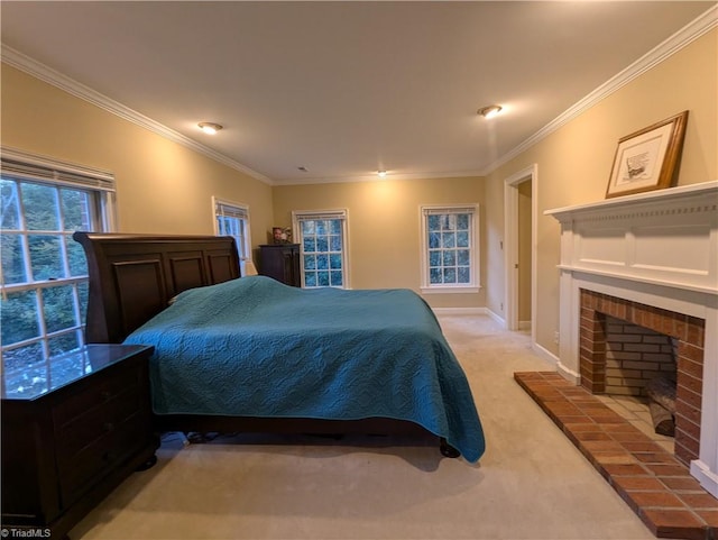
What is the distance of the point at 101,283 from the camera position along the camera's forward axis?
6.41 ft

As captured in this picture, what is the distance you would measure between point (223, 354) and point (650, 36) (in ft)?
9.75

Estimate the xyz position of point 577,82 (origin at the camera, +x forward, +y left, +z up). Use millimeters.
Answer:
(2291, -1529, 1312)

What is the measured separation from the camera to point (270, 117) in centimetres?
274

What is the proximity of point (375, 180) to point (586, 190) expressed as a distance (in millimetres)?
3217

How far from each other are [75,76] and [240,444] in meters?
2.51

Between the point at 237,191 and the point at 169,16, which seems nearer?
the point at 169,16

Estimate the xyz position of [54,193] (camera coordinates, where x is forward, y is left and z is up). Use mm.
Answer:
(2047, 1906, 477)

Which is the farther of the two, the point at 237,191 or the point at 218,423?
the point at 237,191

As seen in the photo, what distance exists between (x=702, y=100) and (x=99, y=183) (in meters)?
3.63

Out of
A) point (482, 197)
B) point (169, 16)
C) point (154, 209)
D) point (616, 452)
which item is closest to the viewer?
point (169, 16)

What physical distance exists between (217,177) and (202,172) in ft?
0.96

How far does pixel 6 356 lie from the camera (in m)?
1.74

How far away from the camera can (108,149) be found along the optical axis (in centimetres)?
232

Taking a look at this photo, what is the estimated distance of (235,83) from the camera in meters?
2.16

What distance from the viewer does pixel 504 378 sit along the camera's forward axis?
2.96 m

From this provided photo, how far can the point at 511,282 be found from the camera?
4.46m

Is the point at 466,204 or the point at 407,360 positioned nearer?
the point at 407,360

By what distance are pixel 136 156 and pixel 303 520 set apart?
276 centimetres

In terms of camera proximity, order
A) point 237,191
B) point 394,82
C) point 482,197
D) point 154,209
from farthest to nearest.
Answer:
point 482,197
point 237,191
point 154,209
point 394,82

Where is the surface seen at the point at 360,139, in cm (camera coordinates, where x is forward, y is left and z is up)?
(340, -2, 135)

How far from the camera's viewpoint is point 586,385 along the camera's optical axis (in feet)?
8.55

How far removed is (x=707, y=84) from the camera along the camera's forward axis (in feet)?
5.50
